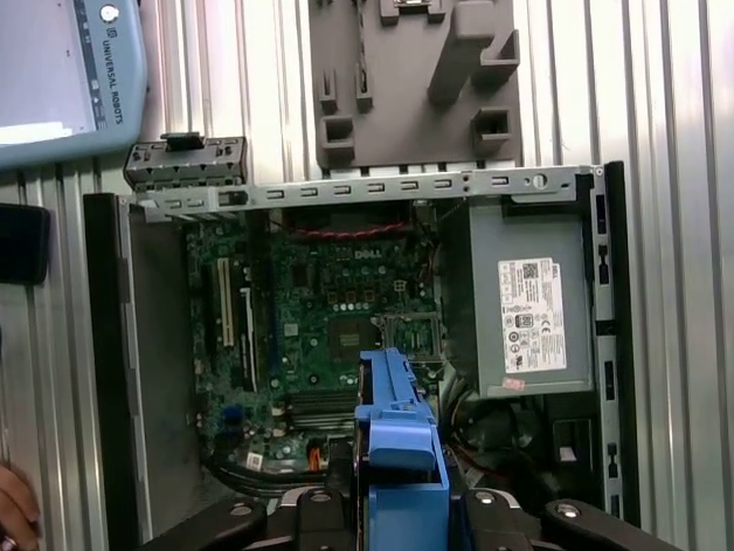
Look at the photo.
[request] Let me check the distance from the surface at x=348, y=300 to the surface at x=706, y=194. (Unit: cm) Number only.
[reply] 38
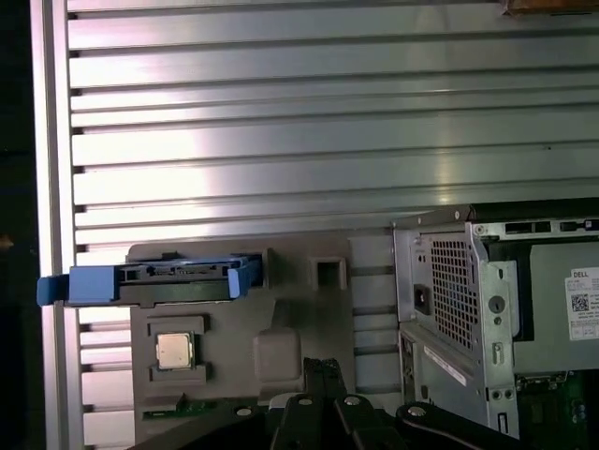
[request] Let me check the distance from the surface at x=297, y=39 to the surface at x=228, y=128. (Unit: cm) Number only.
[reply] 12
